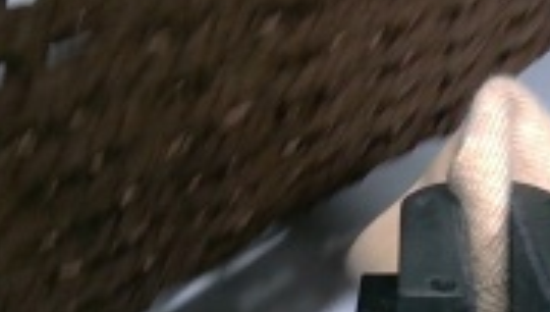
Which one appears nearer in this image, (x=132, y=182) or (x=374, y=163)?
(x=132, y=182)

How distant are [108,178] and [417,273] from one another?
6.3 centimetres

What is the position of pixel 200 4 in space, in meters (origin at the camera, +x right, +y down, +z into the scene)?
(-0.011, -0.024, 0.113)

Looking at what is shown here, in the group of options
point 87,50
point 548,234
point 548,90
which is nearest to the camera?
point 548,234

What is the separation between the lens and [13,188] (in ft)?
0.370

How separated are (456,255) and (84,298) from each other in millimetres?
86

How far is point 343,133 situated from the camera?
6.49 inches

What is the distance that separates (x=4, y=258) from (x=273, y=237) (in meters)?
0.071

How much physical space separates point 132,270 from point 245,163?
0.105ft

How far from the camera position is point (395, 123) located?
17.9cm

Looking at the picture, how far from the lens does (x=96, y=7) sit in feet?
0.337

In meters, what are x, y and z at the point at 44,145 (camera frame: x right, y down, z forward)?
(-0.035, -0.001, 0.112)

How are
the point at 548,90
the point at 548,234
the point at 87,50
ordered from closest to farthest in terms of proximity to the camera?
the point at 548,234, the point at 87,50, the point at 548,90

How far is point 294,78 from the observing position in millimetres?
140

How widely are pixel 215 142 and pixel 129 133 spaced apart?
21 mm

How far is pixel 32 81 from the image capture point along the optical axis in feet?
0.340

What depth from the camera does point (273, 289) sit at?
0.167 meters

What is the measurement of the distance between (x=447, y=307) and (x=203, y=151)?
0.237ft

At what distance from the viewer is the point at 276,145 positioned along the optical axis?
0.151m

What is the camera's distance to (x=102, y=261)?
0.451 feet

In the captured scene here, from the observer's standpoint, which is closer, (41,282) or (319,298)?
(41,282)

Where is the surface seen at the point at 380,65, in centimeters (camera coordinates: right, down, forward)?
(2.5, -2.1, 15.8)

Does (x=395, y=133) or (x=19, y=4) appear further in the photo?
(x=395, y=133)
